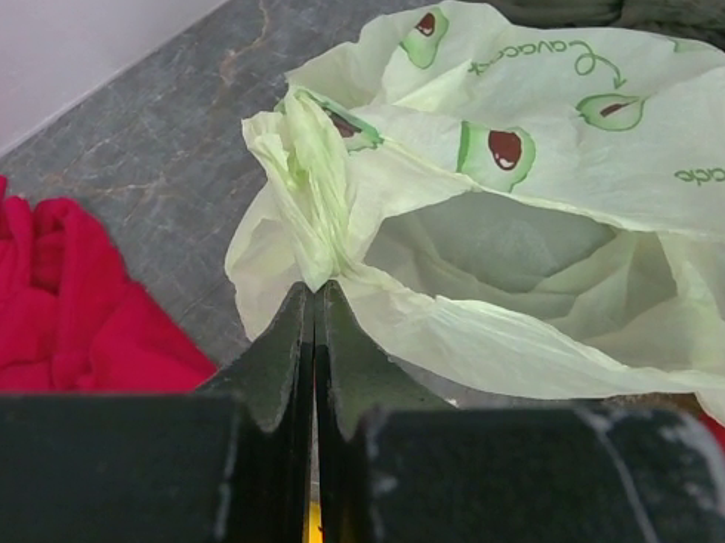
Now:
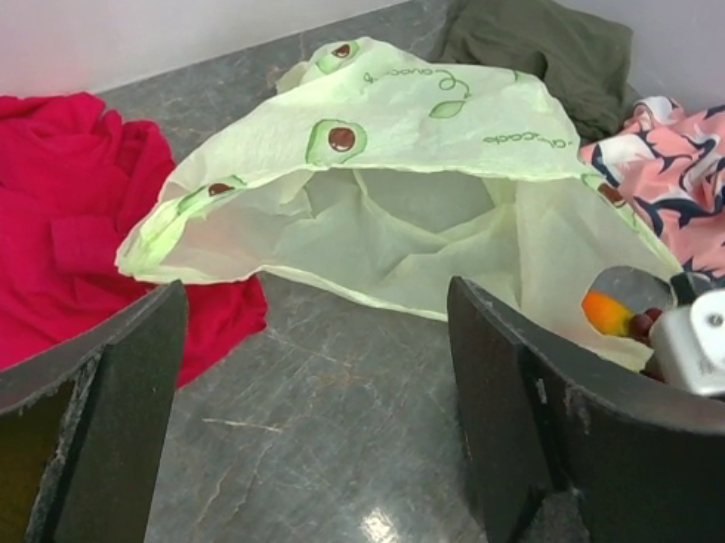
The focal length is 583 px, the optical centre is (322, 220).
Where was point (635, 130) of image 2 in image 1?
out of view
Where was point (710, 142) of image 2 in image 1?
out of view
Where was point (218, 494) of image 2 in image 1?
out of view
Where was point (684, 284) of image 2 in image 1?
moved
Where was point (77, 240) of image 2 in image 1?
hidden
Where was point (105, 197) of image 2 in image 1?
[30, 335]
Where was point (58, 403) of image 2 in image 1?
on the gripper
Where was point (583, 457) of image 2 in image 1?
on the gripper
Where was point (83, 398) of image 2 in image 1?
on the gripper
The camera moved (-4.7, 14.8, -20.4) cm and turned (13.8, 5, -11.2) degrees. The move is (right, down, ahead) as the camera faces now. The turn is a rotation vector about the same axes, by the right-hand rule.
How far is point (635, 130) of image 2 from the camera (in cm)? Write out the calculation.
In image 1: out of view, so can't triangulate
Depth by eye ~ 72.9 cm
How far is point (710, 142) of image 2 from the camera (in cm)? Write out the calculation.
In image 1: out of view, so can't triangulate
Depth by eye ~ 72.0 cm
